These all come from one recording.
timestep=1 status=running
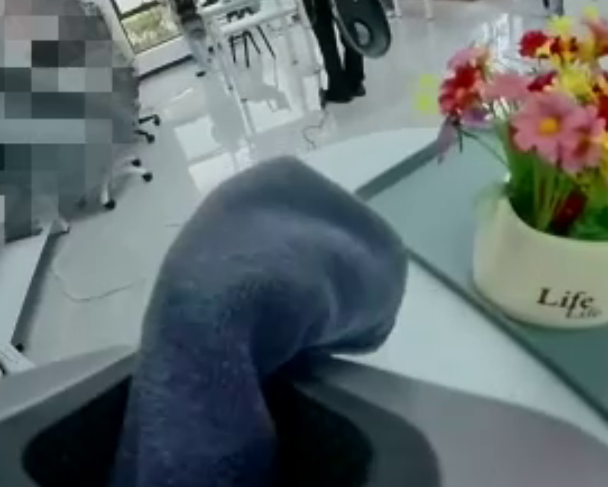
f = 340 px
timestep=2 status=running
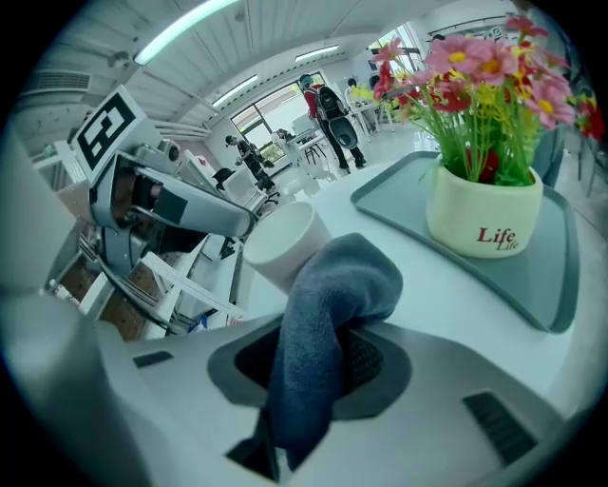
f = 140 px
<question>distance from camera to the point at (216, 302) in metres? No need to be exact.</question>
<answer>Approx. 1.0 m.</answer>
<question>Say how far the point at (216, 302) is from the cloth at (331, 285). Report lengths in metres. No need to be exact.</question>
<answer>Approx. 1.3 m.</answer>
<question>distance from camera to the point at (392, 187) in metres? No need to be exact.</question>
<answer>Approx. 0.2 m.</answer>
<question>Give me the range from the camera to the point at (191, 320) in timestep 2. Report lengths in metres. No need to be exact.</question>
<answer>Approx. 1.1 m.</answer>
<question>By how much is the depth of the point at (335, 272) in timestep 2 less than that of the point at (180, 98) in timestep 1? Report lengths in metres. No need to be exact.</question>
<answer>2.8 m.</answer>
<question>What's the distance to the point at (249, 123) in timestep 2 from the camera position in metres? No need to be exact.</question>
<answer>Approx. 3.2 m.</answer>
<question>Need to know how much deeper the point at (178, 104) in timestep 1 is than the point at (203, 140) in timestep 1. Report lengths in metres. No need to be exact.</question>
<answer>Approx. 0.6 m.</answer>
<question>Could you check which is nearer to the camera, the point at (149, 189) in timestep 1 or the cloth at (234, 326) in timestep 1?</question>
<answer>The cloth at (234, 326) in timestep 1.</answer>
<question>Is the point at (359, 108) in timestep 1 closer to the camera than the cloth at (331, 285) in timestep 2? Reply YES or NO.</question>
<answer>NO.</answer>
